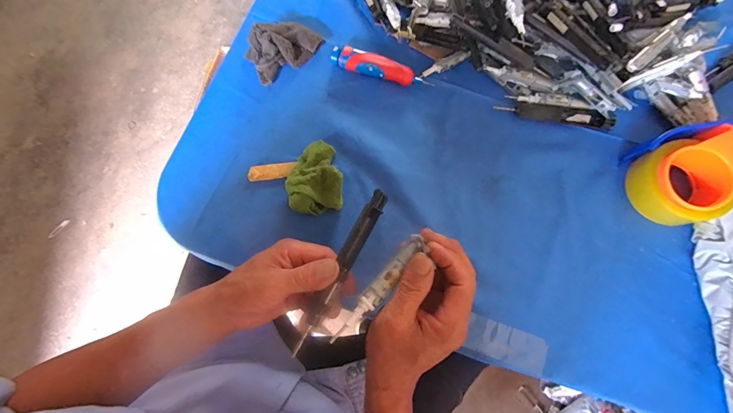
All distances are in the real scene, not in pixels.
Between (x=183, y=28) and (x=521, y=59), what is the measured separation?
4.627 feet

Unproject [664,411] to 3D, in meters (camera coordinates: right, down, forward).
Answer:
(0.341, 0.234, 0.375)

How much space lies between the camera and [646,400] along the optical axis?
37.9 cm

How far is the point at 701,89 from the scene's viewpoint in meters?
0.454

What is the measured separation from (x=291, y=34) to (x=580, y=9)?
0.461 meters

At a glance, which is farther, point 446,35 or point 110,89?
point 110,89

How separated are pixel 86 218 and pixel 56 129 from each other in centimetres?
41.8

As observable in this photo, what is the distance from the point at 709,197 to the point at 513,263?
25.5 cm

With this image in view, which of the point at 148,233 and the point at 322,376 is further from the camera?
the point at 148,233

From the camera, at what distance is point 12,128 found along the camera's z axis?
1.232 meters

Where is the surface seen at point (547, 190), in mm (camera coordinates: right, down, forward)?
(253, -22, 457)

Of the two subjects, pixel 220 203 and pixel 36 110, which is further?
pixel 36 110

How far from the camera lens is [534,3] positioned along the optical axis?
478 millimetres

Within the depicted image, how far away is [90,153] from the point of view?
1199 mm

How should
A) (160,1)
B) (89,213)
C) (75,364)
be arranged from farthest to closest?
(160,1) > (89,213) > (75,364)

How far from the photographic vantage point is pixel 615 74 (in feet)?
1.481

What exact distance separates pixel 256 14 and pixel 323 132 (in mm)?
253

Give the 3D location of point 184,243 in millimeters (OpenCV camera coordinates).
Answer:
(-250, 50, 451)

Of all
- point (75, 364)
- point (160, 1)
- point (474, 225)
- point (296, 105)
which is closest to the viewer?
point (75, 364)

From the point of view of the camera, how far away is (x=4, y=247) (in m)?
1.108

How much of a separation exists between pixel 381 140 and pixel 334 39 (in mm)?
198

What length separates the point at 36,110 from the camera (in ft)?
4.126

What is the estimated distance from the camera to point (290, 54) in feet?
1.680
